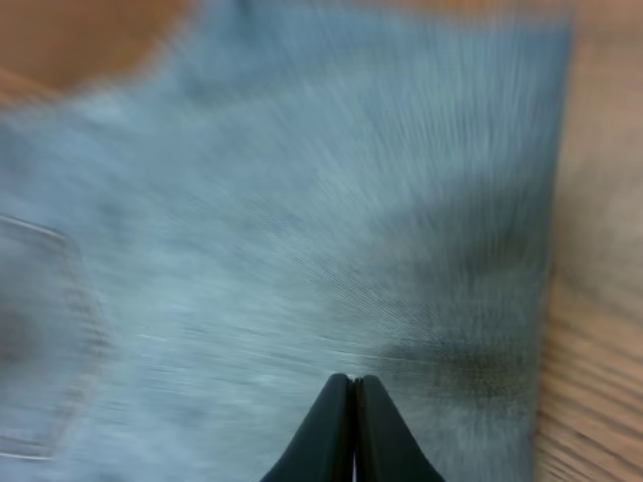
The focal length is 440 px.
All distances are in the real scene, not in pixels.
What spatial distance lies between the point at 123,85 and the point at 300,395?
0.572 ft

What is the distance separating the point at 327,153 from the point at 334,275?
0.157 feet

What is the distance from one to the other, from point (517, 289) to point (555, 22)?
8.8 cm

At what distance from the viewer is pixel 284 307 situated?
0.585 feet

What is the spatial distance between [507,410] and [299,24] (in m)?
0.166

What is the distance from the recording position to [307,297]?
0.570 feet

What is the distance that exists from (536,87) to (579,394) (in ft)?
0.325

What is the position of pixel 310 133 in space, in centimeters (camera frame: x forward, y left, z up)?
(17.5, 0.4, 4.3)

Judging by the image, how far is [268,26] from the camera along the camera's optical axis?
186 mm

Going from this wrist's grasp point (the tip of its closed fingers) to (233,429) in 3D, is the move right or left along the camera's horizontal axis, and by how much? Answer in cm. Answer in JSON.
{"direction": "left", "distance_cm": 4.4}

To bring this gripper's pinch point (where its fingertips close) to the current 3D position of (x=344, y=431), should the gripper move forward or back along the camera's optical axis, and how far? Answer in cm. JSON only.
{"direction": "back", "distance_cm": 2.1}

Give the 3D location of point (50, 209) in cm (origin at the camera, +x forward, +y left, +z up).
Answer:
(24.6, 14.7, 1.7)

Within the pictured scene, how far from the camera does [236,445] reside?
0.614 feet

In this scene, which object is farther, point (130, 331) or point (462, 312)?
point (130, 331)

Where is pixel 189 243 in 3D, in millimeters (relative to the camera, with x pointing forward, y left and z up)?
(202, 59, -1)

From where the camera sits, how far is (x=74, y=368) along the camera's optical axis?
234mm

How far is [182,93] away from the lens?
0.206 metres

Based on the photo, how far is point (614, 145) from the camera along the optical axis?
12.7 centimetres

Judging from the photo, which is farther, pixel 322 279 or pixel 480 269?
pixel 322 279

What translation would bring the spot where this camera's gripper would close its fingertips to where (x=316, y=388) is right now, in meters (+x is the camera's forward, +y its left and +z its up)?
(0.076, 0.008, -0.024)

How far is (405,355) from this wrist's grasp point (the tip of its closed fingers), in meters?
0.065

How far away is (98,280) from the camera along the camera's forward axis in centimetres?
22.8

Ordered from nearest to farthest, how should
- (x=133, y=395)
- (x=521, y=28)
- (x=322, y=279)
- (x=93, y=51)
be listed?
(x=521, y=28) < (x=322, y=279) < (x=133, y=395) < (x=93, y=51)

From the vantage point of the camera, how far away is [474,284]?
0.473 feet

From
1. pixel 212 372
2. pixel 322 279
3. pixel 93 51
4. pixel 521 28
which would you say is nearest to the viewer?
pixel 521 28

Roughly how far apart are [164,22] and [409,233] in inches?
6.31

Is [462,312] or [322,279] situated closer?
[462,312]
